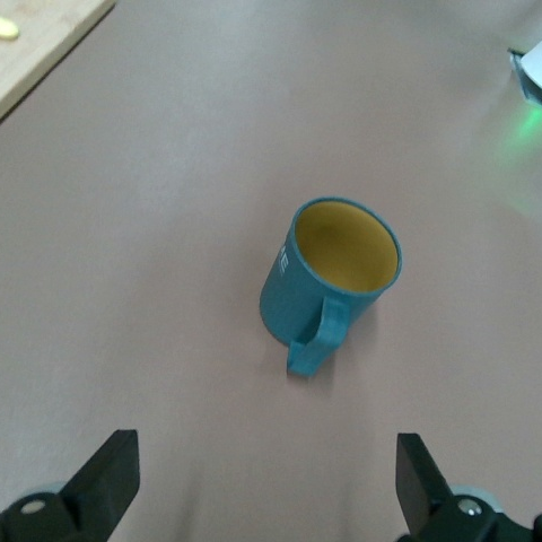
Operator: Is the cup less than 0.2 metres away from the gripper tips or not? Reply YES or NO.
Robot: YES
